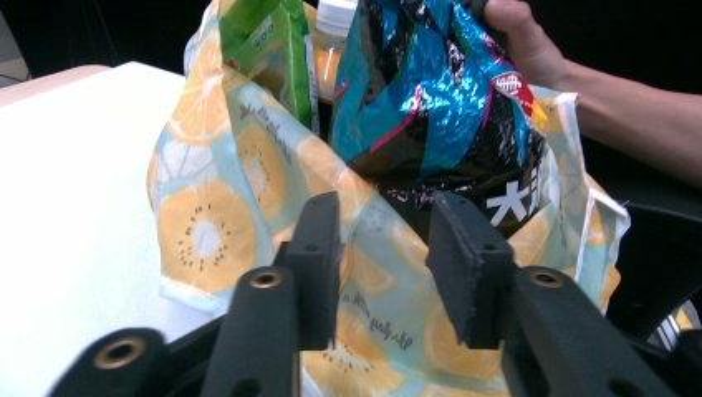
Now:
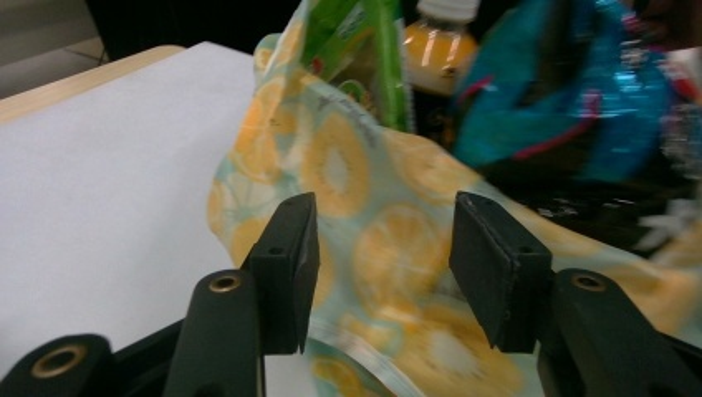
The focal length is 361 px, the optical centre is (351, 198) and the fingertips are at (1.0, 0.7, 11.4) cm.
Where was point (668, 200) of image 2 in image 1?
[506, 183]
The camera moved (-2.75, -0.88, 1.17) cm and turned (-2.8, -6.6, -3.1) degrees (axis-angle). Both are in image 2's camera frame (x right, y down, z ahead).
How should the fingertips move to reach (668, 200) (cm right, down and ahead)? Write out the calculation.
In image 1: (506, 183)
Lens distortion: small
With the camera's turn undone = (506, 183) rotated by (2.8, 6.6, 3.1) degrees = (560, 174)
Parallax in x = 560 - 668 = -108 px
Pixels from centre = 560 - 351 = 209 px
Depth = (focal length * move right - pixels from centre * move ahead) / parallax = (361 * (-2.75) - 209 * 1.17) / (-108) = (-992.75 - 244.53) / (-108) = -1237.28 / (-108) = 11.5 cm
Right of the camera = (x - centre x) * depth / focal length = (668 - 351) * 11.5 / 361 = 10.1 cm
Down from the camera = (y - centre y) * depth / focal length = (200 - 198) * 11.5 / 361 = 0.1 cm
Offset = (right, down, depth) - fingertips = (10.1, 0.1, 11.5) - (1.0, 0.7, 11.4) = (9.1, -0.6, 0.1) cm
Would closing now pinch that exact spot? no
